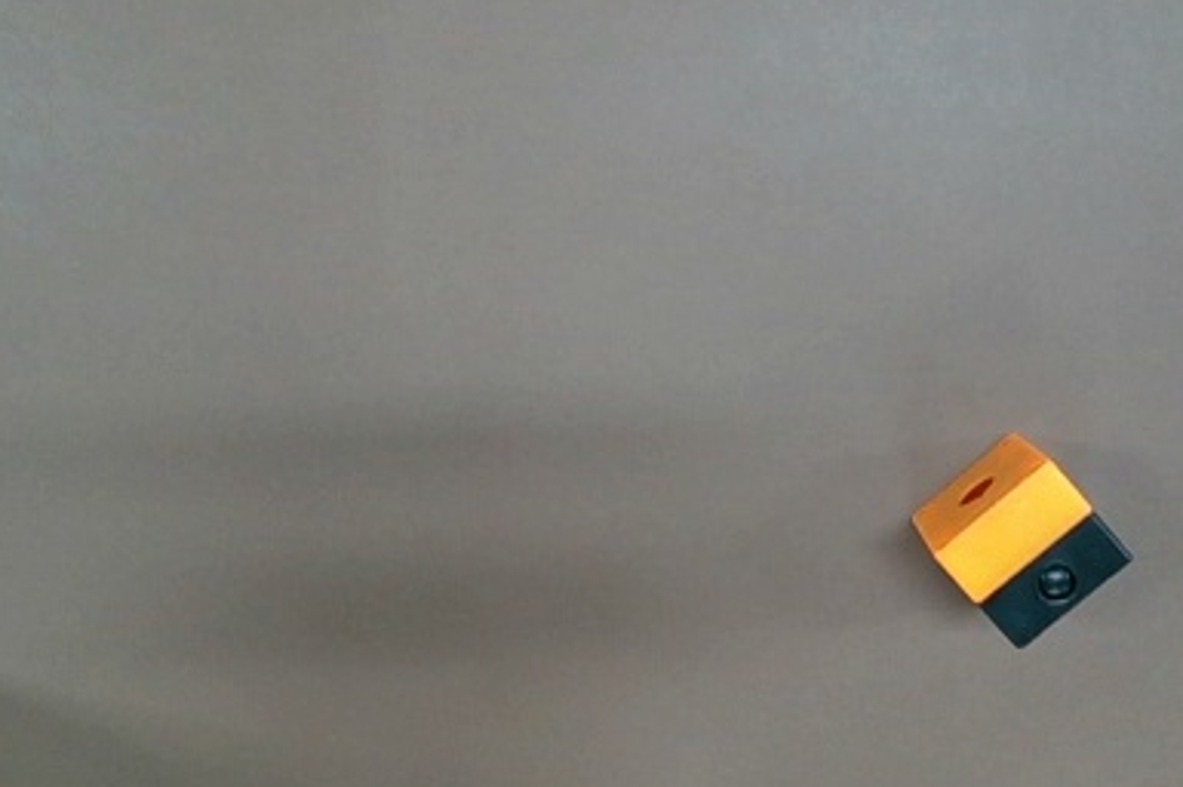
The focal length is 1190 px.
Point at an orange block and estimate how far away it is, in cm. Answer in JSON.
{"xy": [1015, 502], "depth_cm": 56.2}
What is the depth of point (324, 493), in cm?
65.1
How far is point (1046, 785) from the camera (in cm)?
66.5
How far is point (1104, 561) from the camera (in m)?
0.568
